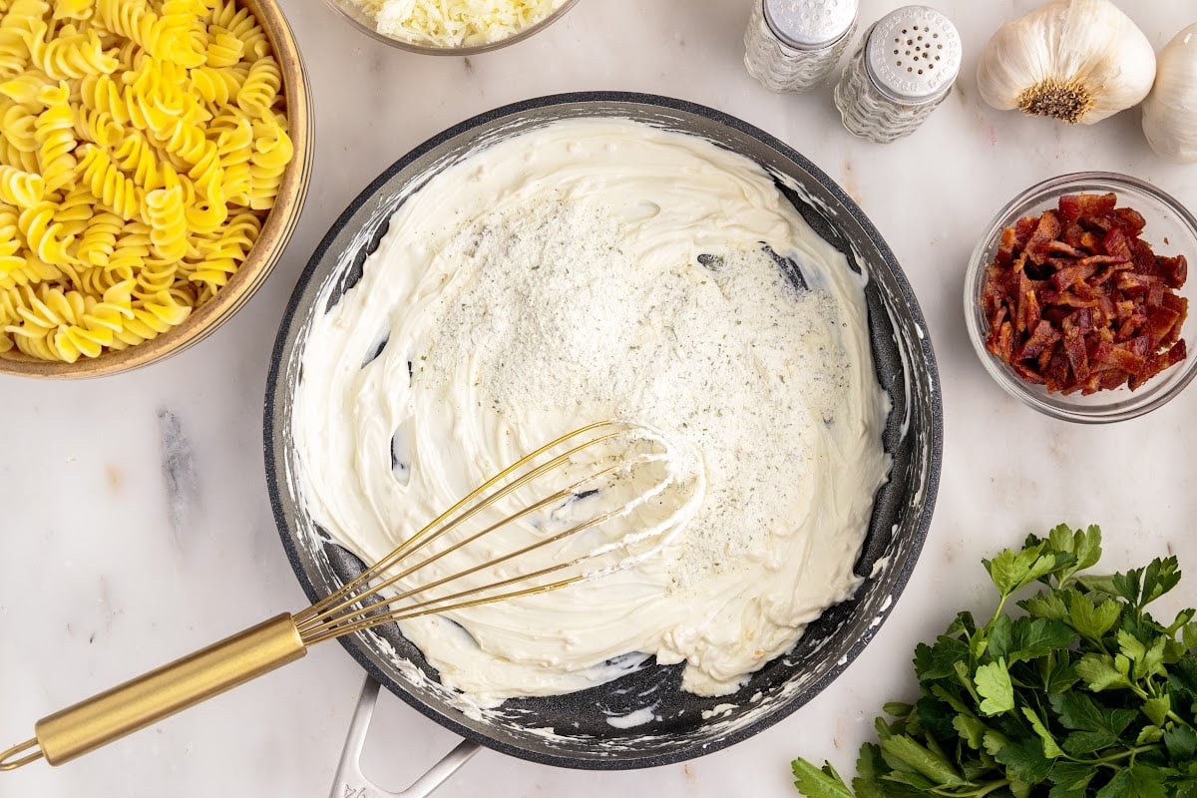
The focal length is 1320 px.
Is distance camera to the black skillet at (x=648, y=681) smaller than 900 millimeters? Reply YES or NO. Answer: YES
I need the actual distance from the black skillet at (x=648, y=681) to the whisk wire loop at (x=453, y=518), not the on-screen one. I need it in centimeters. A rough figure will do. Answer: 12 centimeters
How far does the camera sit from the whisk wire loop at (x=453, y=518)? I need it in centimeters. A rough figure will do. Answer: 59 centimeters
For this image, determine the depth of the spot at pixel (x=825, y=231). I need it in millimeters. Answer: 588 millimeters
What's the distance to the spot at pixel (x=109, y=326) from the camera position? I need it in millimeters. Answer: 515 millimeters
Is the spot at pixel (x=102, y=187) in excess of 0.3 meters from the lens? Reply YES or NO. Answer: YES
